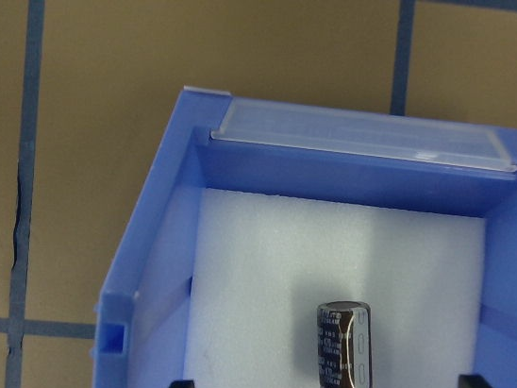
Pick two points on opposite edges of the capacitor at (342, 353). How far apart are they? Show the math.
Real size ~ 2.9 cm
Endpoints: (318, 354), (369, 352)
Size in the image = sqrt((369 - 318)**2 + (354 - 352)**2) = 51 px
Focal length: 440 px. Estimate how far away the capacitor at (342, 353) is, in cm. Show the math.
Distance = focal length * real size / size in the image = 440 * 2.9 / 51 = 25.0 cm
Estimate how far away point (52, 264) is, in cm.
27.8
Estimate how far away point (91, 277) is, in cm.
27.9
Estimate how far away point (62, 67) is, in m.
0.273
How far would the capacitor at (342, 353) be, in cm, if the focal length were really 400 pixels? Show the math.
Distance = focal length * real size / size in the image = 400 * 2.9 / 51 = 22.7 cm
